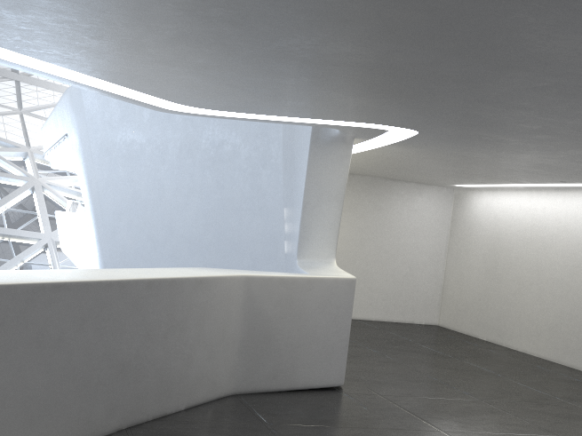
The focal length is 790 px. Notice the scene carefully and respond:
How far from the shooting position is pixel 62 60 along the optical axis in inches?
292

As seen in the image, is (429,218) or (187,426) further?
(429,218)

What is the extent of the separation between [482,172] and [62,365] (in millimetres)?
11183

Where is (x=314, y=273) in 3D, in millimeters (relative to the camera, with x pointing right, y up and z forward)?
(362, -890, 12541)

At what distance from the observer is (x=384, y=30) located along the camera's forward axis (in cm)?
573

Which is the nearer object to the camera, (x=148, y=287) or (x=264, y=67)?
(x=264, y=67)

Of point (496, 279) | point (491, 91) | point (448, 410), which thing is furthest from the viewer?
point (496, 279)

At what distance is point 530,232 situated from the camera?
1906 centimetres

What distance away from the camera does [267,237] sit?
16784mm

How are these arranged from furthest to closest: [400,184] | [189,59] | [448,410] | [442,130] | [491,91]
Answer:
[400,184] > [448,410] > [442,130] > [491,91] > [189,59]

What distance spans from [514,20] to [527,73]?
1.58 metres

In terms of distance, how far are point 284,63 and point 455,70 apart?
57.6 inches

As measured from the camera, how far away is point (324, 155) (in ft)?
42.5

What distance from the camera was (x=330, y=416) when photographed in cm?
1026

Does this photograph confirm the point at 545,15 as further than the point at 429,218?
No

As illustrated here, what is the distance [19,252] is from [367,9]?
45.6 metres

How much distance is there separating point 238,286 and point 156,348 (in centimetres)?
197

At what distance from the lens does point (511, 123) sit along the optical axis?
31.2ft

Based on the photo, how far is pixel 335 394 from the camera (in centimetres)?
1159

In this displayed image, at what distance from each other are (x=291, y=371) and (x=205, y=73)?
532cm

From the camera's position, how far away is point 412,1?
4.99 m

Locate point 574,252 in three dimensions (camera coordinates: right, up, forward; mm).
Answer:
(6115, -765, 17626)

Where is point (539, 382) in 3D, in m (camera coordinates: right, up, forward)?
(4.59, -3.05, 14.89)
